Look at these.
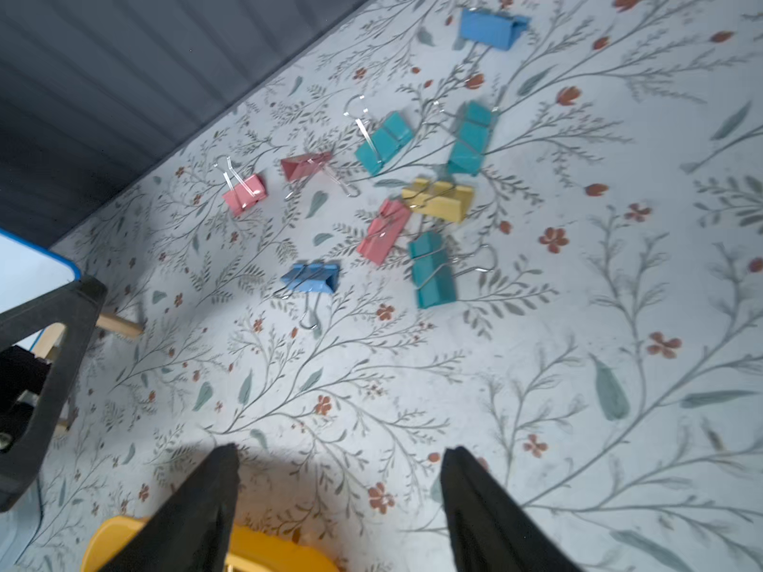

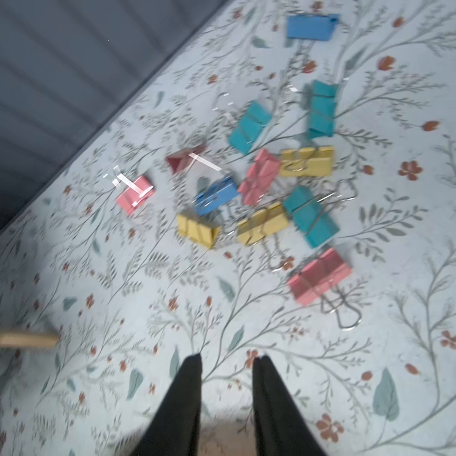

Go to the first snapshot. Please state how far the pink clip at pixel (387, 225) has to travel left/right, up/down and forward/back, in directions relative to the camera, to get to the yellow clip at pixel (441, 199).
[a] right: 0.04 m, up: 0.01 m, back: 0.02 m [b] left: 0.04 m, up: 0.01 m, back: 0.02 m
a
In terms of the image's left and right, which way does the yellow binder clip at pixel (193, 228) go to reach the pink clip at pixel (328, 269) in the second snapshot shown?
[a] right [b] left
a
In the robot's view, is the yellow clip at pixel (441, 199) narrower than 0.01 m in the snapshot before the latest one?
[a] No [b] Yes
a
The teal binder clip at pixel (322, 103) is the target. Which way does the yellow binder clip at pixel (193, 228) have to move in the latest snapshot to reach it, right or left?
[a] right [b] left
a
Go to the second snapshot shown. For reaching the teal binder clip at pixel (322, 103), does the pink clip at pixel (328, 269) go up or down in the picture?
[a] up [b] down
a
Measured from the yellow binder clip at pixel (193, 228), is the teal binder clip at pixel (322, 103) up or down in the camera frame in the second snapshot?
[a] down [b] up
b
